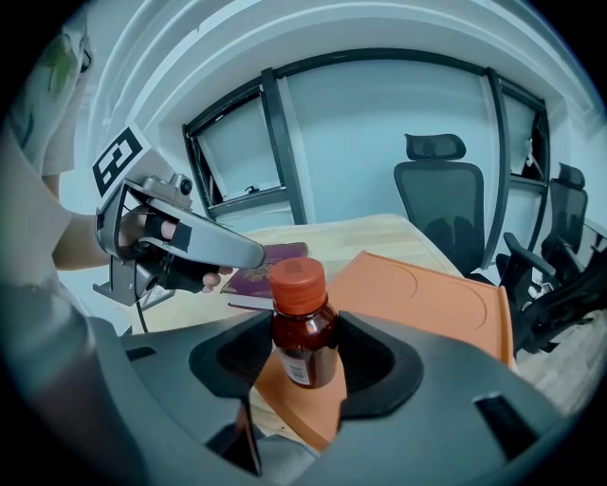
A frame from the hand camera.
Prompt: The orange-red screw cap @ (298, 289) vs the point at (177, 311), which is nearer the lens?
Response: The orange-red screw cap @ (298, 289) is nearer.

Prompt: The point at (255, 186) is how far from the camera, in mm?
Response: 1223 millimeters from the camera.

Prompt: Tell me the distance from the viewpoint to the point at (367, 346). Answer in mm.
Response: I'd say 67 millimeters.

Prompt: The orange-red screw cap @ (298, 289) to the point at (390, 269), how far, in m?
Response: Close to 0.198 meters.

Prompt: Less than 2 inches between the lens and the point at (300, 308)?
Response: no

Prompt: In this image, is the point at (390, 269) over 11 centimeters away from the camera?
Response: yes

